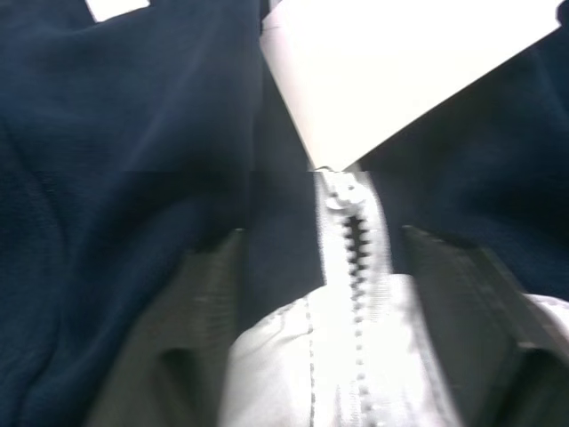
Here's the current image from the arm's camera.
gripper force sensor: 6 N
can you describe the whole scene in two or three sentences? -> the camera is looking closely at some fabric, mostly dark navy with a white section at the bottom. a white zipper with greyish teeth runs up the middle towards a bright white flat piece that narrows to a point. two blurry dark gripper fingers come in from the lower left and lower right.
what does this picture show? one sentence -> a close-up of dark navy and white fabric with a white zipper, a flat white piece above it and blurry dark gripper fingers on both sides.
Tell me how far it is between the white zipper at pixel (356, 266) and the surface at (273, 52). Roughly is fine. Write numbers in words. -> sixty-nine millimetres
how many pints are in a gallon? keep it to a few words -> 8 pints
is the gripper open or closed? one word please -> open
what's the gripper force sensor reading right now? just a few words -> 6 newtons
